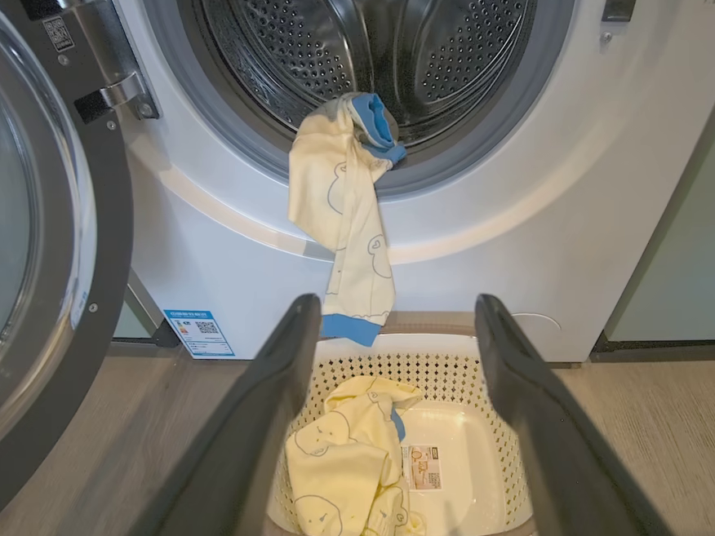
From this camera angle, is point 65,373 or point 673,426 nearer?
point 65,373

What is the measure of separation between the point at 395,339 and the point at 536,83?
1.083ft

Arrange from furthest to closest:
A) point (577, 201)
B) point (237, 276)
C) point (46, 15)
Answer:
point (237, 276)
point (577, 201)
point (46, 15)

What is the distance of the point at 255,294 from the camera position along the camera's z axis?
20.75 inches

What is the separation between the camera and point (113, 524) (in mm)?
533

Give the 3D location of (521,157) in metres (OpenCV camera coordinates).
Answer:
(0.157, -0.106, 0.365)

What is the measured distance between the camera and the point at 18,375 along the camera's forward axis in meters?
0.249

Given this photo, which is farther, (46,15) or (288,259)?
(288,259)

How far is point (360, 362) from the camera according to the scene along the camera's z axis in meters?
0.536

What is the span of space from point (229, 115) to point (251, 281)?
209mm

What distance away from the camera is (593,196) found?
14.36 inches

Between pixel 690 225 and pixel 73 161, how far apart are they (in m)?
0.527

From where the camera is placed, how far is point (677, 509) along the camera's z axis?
0.438m

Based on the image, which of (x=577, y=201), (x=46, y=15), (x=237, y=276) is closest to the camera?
(x=46, y=15)

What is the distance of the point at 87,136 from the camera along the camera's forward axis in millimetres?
320

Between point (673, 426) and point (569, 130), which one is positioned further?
point (673, 426)

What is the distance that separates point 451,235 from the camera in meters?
0.437

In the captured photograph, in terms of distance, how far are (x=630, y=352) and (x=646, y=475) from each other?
19.1 cm

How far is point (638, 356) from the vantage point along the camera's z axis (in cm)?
58.6

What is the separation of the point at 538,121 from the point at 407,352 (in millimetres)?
318

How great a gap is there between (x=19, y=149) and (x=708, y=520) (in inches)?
29.49

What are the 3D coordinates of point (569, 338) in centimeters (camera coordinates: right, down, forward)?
(29.3, 9.9, 52.6)

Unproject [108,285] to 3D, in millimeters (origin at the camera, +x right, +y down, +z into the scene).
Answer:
(-211, 15, 359)
